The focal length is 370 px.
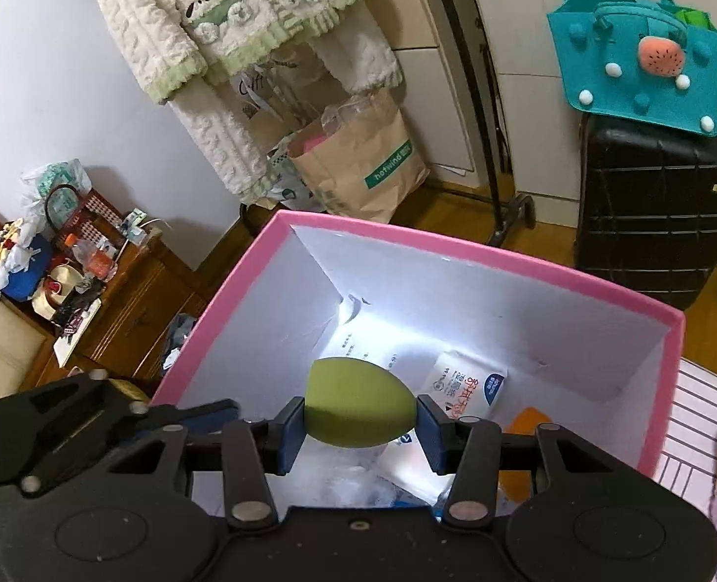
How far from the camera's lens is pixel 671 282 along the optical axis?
593 mm

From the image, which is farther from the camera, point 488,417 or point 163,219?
point 163,219

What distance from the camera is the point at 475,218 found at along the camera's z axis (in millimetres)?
1120

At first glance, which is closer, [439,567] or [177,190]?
[439,567]

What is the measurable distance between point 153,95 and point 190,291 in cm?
57.5

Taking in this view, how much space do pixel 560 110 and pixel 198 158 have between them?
3.812 ft

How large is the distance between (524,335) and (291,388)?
15.6 centimetres

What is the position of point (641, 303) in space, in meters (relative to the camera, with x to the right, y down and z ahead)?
(0.098, 0.002, 0.100)

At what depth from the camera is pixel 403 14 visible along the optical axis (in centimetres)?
73.4

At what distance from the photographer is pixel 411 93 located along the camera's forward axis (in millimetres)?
963

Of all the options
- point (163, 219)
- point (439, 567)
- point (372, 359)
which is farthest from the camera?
point (163, 219)

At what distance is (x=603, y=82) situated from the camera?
0.411m

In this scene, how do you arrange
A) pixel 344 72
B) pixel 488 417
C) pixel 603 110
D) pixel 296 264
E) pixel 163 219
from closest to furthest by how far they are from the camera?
pixel 488 417 → pixel 296 264 → pixel 603 110 → pixel 344 72 → pixel 163 219

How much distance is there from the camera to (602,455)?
0.069m

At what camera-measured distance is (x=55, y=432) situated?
10.2cm

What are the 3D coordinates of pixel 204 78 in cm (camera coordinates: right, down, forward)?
(-30.2, -43.0, 59.8)

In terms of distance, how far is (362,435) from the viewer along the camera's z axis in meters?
0.137

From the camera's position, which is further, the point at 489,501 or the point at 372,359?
the point at 372,359

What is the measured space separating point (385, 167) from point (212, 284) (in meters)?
0.773

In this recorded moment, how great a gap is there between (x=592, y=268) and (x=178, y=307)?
3.495 ft

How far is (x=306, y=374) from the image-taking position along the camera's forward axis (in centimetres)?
25.2

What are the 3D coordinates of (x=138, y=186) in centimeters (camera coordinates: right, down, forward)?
(-74.6, -37.4, 106.1)

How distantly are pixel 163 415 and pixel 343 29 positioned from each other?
93.1 cm
